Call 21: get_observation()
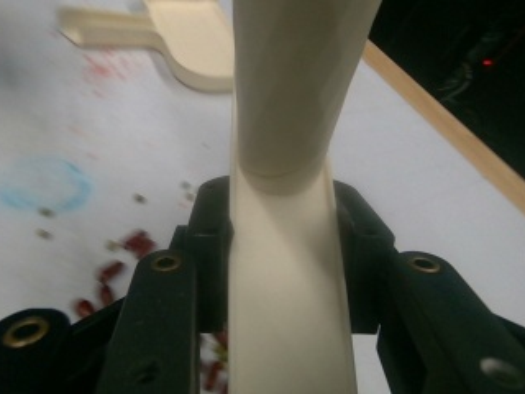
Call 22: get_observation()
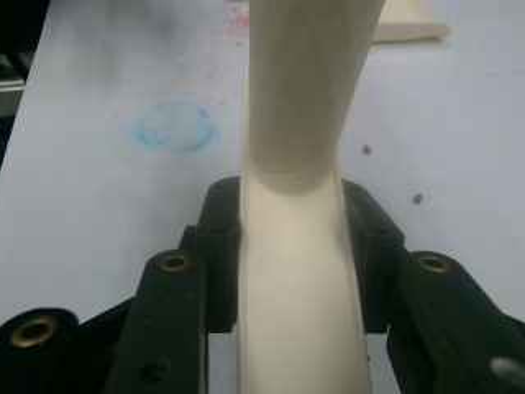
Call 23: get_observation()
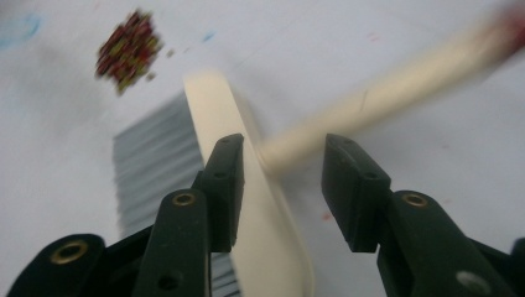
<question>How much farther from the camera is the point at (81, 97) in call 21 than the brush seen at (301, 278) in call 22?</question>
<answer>18.6 cm</answer>
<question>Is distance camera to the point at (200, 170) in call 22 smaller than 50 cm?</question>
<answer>yep</answer>
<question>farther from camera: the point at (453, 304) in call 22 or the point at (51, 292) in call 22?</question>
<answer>the point at (51, 292) in call 22</answer>
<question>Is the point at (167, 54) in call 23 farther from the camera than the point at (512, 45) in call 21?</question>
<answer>nope</answer>
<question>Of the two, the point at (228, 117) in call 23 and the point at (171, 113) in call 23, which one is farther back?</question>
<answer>the point at (171, 113) in call 23</answer>
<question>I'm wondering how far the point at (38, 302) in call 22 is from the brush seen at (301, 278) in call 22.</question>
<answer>about 14.6 cm</answer>
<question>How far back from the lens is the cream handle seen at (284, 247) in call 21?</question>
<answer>about 8.8 cm</answer>
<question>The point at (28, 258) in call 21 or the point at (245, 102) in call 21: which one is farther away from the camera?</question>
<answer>the point at (28, 258) in call 21</answer>
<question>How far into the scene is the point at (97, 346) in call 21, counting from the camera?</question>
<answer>about 6.6 cm</answer>
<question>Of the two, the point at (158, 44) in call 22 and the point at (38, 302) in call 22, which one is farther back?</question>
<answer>the point at (158, 44) in call 22</answer>
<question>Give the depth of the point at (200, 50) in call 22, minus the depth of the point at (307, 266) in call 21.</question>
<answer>19.0 cm</answer>
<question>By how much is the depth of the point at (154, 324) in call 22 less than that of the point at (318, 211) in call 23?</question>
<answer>10.5 cm</answer>
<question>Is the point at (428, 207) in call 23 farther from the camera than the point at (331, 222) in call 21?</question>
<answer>nope</answer>
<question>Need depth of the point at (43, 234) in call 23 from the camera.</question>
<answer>about 17.3 cm</answer>
